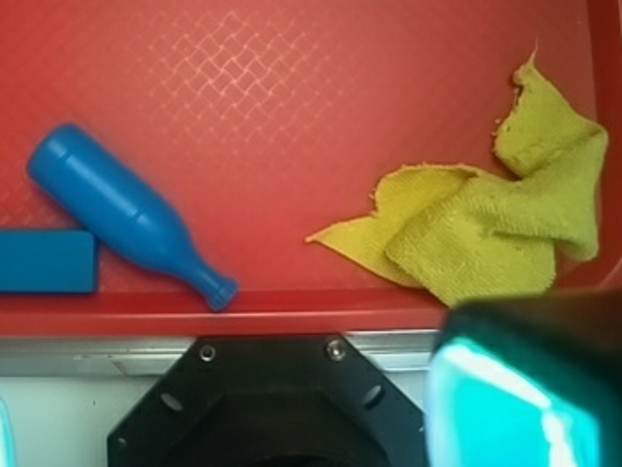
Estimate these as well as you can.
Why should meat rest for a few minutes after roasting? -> Resting helps the meat keep its juices when it is sliced.
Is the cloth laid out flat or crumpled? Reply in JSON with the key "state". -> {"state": "crumpled"}
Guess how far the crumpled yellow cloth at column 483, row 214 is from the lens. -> 28.1 cm
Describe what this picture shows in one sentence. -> A red tray holds a blue bottle-shaped object, a blue block and a crumpled yellow cloth, with black gripper parts along the bottom edge.
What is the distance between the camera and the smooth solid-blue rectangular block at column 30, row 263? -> 25.6 cm
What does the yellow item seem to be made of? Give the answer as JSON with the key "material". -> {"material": "fabric"}
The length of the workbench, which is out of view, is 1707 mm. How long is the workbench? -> 1707 mm
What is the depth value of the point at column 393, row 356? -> 29.7 cm
